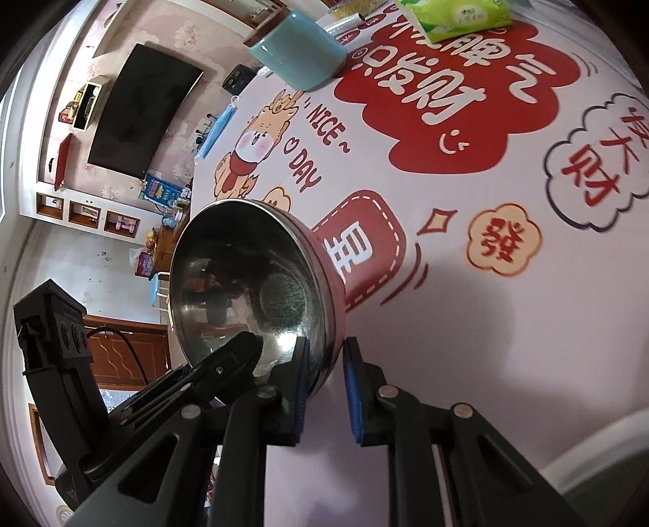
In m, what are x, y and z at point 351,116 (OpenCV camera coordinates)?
(0.030, -0.191, 0.244)

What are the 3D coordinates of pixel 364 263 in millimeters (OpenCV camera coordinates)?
(32, -13, 206)

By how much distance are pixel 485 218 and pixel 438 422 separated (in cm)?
14.1

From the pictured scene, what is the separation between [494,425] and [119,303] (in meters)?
3.775

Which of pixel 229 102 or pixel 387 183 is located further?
pixel 229 102

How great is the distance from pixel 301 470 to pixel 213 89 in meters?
2.134

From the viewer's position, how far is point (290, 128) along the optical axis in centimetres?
32.1

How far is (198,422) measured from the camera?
6.1cm

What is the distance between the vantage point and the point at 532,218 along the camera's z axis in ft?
0.398

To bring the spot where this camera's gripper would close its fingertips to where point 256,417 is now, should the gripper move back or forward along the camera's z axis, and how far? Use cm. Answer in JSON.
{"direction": "back", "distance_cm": 6.4}

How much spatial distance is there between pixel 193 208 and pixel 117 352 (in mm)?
3131

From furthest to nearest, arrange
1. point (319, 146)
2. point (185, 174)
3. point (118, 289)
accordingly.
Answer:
1. point (118, 289)
2. point (185, 174)
3. point (319, 146)

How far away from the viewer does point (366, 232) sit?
0.209 m

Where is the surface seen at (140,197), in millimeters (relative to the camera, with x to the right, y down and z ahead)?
(-1756, -779, 1772)

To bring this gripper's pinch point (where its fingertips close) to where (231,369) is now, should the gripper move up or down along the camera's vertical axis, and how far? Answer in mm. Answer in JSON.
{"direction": "down", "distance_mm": 19}

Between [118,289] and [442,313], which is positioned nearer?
[442,313]

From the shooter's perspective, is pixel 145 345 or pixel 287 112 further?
pixel 145 345

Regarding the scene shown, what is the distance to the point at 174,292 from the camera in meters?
0.152

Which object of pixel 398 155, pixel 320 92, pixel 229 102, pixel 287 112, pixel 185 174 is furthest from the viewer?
pixel 185 174

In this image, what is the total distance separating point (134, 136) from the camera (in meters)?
1.280

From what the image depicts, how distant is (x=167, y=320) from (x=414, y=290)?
140.74 inches

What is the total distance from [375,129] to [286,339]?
8.56 inches

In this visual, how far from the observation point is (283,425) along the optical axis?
6.7 centimetres

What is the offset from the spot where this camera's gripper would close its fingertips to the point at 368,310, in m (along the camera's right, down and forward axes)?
(0.033, -0.012, 0.066)

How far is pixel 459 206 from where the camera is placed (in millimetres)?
159

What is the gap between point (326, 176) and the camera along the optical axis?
0.252 meters

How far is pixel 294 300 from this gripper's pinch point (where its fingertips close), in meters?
0.044
